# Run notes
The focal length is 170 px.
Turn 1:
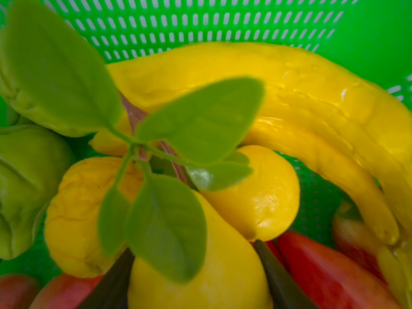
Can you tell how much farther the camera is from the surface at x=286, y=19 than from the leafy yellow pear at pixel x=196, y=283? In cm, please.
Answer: 6.4 centimeters
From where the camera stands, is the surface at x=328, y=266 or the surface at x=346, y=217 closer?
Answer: the surface at x=328, y=266
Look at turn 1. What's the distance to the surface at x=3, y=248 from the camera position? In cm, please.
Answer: 11.1 centimeters
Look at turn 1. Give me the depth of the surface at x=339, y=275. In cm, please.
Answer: 9.8 centimeters
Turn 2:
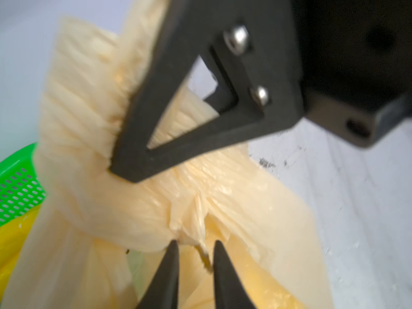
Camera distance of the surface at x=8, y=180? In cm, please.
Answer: 23.6 centimeters
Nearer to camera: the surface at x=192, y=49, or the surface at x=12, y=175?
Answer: the surface at x=192, y=49
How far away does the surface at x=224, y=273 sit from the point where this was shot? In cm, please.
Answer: 7.1 centimeters
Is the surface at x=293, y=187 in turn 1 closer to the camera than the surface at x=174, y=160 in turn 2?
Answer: no
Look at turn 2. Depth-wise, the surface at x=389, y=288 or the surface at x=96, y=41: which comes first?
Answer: the surface at x=96, y=41
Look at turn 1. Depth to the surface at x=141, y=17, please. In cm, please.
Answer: 11.0 centimeters
